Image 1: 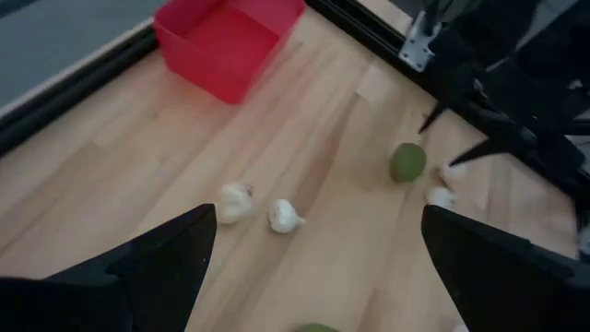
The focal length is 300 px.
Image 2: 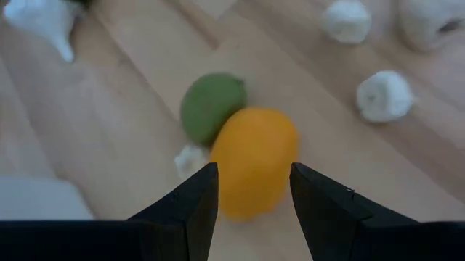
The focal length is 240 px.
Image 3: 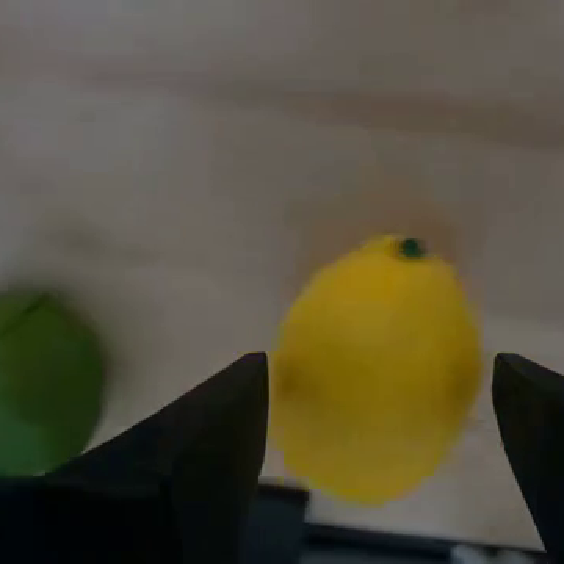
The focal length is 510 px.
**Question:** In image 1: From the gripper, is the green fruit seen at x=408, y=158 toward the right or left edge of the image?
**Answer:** right

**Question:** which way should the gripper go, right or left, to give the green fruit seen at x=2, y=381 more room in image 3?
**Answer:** right

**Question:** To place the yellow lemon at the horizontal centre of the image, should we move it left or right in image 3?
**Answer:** left

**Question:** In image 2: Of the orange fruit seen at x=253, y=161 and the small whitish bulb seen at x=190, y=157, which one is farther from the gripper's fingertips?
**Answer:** the small whitish bulb

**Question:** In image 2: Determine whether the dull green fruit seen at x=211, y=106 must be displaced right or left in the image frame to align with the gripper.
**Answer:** right

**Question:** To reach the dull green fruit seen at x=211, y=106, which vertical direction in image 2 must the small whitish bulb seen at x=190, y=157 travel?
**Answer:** up

